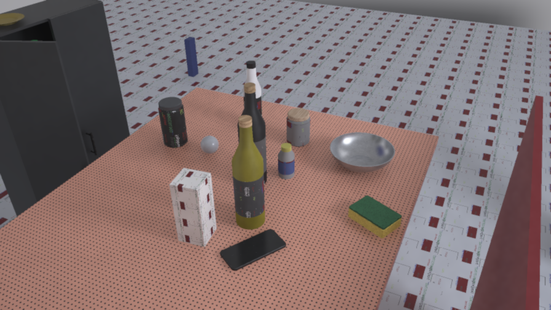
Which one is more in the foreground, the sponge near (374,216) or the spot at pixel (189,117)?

I'd say the sponge near (374,216).

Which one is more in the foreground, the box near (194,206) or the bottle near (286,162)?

I'd say the box.

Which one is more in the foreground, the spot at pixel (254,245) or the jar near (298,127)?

I'd say the spot at pixel (254,245).

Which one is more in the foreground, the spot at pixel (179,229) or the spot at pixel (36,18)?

I'd say the spot at pixel (179,229).

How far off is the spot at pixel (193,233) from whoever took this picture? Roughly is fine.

117 cm, roughly.

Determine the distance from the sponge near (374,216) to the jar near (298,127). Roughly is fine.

roughly 42 cm

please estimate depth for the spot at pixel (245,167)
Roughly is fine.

The depth is 113 cm.

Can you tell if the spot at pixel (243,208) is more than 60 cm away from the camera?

Yes.

